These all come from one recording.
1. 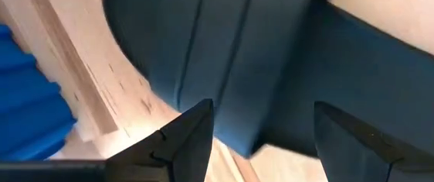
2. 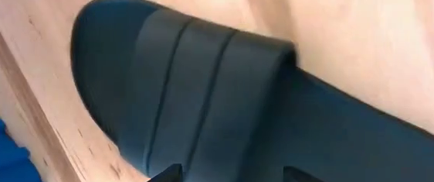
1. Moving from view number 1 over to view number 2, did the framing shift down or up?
Up.
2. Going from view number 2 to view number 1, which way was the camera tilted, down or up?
Down.
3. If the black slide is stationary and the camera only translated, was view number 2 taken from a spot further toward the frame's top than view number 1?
Yes.
